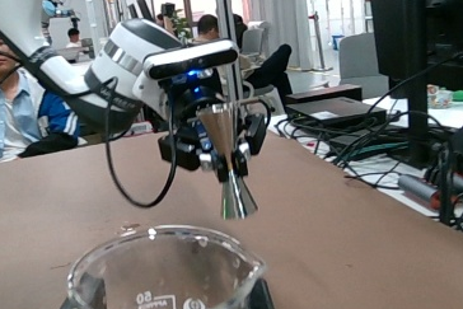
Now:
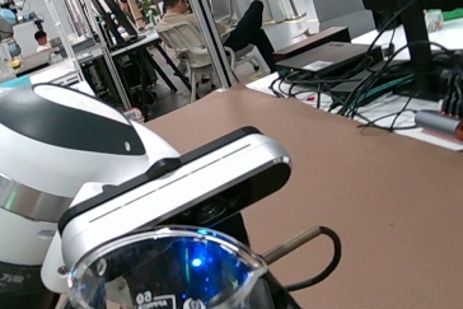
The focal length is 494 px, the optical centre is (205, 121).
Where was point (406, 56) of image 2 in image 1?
[404, 123]
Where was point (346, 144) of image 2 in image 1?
[331, 190]
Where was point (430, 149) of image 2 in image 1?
[404, 210]
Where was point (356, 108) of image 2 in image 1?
[349, 161]
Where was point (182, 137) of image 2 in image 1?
hidden
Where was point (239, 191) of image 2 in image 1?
moved
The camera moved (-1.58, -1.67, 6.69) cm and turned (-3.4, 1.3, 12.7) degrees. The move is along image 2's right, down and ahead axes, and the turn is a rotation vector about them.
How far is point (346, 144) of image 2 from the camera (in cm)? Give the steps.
In image 1: (331, 190)
Lens distortion: small
Without the rotation = (331, 190) rotated by (3.4, -1.3, -12.7) degrees = (327, 132)
Disparity in x = 327 - 346 = -19 px
Pixels from centre = 327 - 205 = 122 px
Depth = (focal length * move right - pixels from centre * move ahead) / disparity = (494 * (-1.58) - 122 * 6.69) / (-19) = (-780.52 - 816.18) / (-19) = -1596.7 / (-19) = 84.0 cm
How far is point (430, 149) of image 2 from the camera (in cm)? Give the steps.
In image 1: (404, 210)
Lens distortion: small
Without the rotation = (404, 210) rotated by (3.4, -1.3, -12.7) degrees = (401, 136)
Disparity in x = 401 - 430 = -29 px
Pixels from centre = 401 - 205 = 196 px
Depth = (focal length * move right - pixels from centre * move ahead) / disparity = (494 * (-1.58) - 196 * 6.69) / (-29) = (-780.52 - 1311.24) / (-29) = -2091.76 / (-29) = 72.1 cm
